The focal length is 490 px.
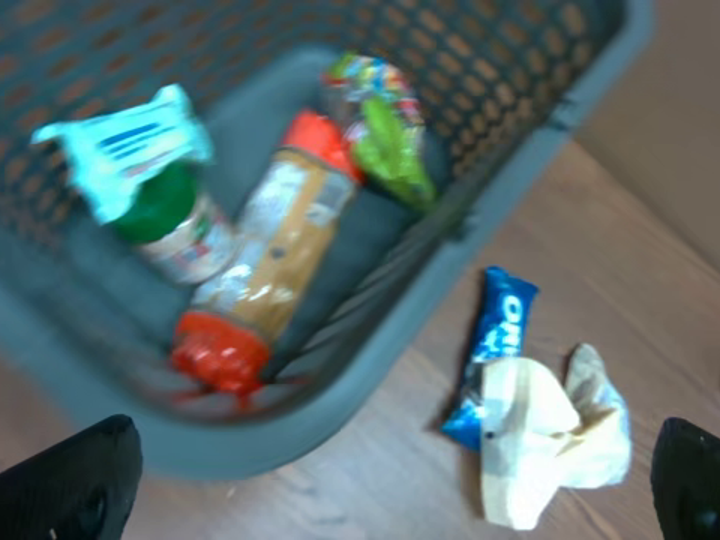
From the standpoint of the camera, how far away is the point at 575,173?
2.055 ft

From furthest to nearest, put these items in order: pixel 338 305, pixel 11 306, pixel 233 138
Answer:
1. pixel 233 138
2. pixel 338 305
3. pixel 11 306

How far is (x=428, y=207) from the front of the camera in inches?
19.79

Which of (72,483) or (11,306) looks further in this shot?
(11,306)

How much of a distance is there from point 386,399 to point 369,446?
1.81 inches

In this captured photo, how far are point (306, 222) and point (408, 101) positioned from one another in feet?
0.485

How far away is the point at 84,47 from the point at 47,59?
0.027m

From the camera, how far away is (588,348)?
53.1 cm

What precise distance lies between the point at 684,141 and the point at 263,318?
0.529 m

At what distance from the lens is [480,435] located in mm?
449

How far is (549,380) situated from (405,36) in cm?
36.3

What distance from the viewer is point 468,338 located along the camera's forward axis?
0.517 meters

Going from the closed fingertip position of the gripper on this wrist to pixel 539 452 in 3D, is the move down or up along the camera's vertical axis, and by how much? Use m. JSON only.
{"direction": "down", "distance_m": 0.128}

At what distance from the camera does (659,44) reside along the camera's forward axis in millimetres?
508

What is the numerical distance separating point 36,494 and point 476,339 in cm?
46.1

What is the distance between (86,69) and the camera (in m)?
0.352

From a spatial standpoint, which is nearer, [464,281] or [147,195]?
[147,195]

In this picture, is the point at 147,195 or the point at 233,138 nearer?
the point at 147,195

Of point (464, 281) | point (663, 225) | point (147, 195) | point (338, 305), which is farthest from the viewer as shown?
point (663, 225)

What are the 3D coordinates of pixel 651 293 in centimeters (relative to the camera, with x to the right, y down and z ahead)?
(37.0, 2.9, 59.3)

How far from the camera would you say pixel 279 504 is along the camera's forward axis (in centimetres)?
42.8

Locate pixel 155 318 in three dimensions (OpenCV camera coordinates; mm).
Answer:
(-174, 42, 427)

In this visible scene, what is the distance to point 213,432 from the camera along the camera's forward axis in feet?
0.595

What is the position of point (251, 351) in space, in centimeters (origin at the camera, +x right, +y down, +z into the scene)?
(-8.6, 6.5, 39.6)

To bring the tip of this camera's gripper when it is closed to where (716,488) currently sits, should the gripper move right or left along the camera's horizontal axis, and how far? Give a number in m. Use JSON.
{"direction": "right", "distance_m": 0.048}

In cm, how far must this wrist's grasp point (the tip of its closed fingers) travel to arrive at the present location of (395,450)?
39.5

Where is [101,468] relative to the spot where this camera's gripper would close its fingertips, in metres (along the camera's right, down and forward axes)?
(-0.047, -0.002, -0.015)
